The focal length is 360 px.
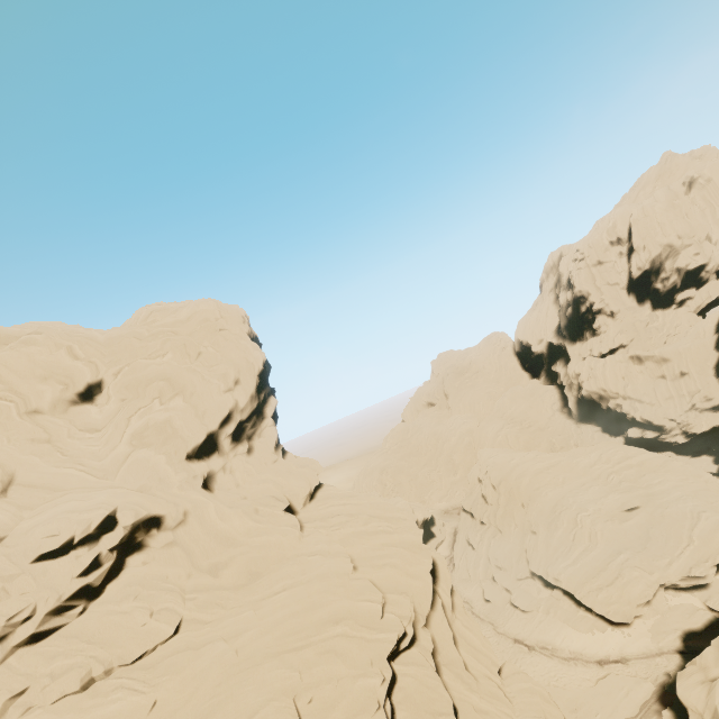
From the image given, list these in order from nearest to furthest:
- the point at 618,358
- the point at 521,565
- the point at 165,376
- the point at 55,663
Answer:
the point at 55,663 → the point at 165,376 → the point at 521,565 → the point at 618,358

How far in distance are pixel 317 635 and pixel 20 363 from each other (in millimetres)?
27129

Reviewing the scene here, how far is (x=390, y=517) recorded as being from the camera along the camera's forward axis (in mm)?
27875

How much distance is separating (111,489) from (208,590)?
846 centimetres

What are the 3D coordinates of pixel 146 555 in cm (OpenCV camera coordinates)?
(-1261, 1161, 2130)

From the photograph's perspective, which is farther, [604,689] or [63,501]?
[604,689]

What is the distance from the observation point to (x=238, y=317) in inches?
1374

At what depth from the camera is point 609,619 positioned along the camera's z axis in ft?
107

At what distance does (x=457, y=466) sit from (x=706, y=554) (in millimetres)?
45534

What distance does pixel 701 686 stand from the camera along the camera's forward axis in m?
21.7

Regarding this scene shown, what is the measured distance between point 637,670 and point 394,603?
78.3 ft

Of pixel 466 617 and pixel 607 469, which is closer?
pixel 466 617

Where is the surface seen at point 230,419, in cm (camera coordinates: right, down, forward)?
(-1004, 469, 2805)

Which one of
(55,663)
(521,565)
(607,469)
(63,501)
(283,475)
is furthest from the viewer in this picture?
(607,469)

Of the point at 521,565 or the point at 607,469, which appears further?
the point at 607,469

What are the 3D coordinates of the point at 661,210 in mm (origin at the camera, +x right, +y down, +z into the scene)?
(47695, -23537, 56844)

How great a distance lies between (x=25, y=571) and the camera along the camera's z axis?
18.1m

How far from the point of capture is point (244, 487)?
89.7 feet

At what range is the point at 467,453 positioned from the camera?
77.5 m

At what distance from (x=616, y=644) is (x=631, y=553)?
8.28 metres

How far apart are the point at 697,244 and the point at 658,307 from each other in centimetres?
1102

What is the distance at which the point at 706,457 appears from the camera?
5519cm

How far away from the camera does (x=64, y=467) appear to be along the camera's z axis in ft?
75.7
